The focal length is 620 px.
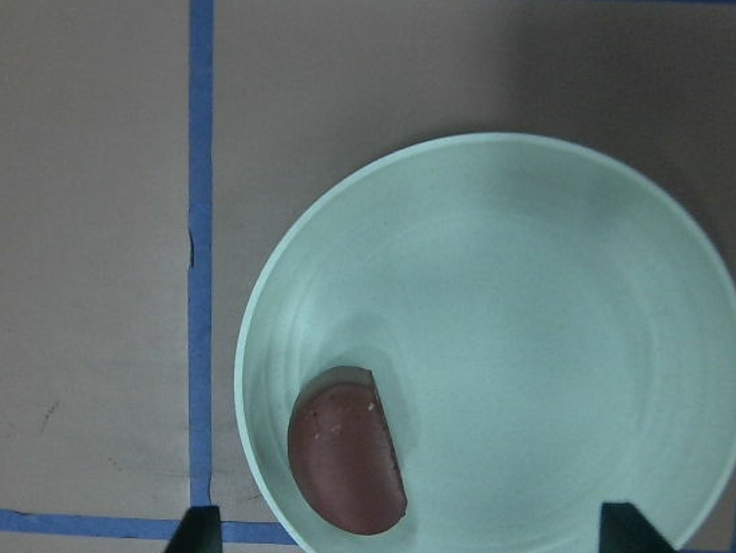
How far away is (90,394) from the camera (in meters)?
0.274

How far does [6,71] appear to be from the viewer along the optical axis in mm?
258

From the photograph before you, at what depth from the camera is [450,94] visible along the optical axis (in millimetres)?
252

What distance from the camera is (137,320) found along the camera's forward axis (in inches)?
10.58

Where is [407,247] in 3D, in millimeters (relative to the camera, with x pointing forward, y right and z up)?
(255, 16, 12)

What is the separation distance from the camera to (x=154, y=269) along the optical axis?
0.871 feet

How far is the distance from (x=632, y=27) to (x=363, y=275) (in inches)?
5.67

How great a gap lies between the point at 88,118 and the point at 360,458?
178mm

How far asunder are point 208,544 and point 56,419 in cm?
18.0

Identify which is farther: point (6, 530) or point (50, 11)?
point (6, 530)

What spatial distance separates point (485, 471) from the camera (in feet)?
0.876

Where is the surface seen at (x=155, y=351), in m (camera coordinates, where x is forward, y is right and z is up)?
(0.270, -0.093, -0.033)

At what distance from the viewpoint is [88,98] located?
10.15 inches

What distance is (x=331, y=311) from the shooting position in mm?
259

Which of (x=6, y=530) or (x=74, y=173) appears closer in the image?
(x=74, y=173)

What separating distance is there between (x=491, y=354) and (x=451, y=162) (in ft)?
0.270

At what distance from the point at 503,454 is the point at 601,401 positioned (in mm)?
47

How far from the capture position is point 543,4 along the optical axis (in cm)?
24.7

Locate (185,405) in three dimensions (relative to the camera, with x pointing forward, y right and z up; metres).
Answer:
(0.273, -0.081, -0.057)
